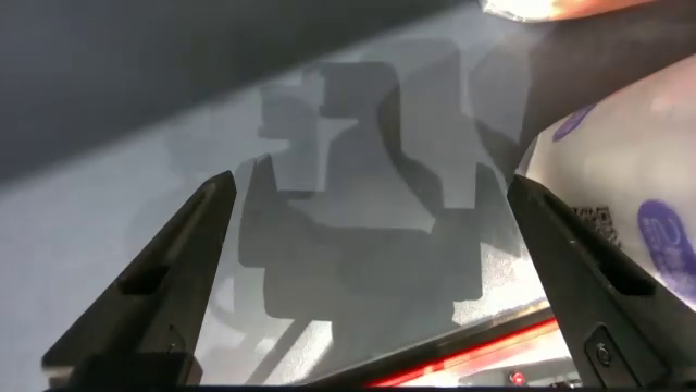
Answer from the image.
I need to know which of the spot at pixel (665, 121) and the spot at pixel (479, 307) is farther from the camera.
the spot at pixel (479, 307)
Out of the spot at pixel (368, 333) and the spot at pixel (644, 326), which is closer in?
the spot at pixel (644, 326)
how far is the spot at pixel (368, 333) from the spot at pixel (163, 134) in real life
around 135 millimetres
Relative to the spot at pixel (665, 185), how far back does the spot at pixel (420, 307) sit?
around 74 millimetres
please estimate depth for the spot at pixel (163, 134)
around 175 millimetres
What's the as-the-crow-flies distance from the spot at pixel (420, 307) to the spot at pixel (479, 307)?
around 25 millimetres
